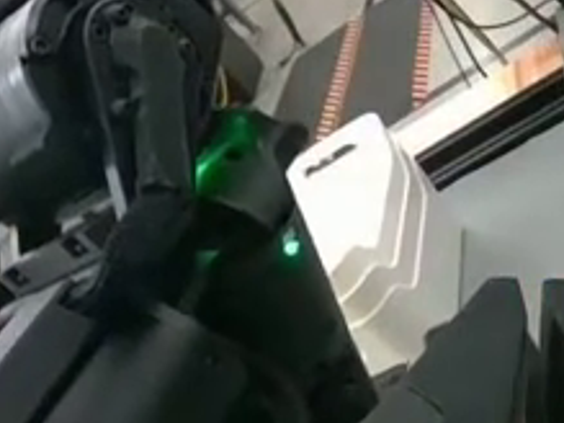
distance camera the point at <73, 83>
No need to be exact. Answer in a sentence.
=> In camera coordinates, the point at <73, 83> has a depth of 23 cm.
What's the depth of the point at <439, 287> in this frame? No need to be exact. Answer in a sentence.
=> The z-distance from the camera to the point at <439, 287> is 61 cm.
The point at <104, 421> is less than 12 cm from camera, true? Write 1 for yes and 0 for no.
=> 0
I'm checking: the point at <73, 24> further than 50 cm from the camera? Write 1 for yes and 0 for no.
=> 0
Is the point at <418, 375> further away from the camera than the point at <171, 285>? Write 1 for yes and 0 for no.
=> 0
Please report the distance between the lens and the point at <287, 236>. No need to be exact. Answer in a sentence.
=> Along the camera's viewing axis, the point at <287, 236> is 27 cm out.
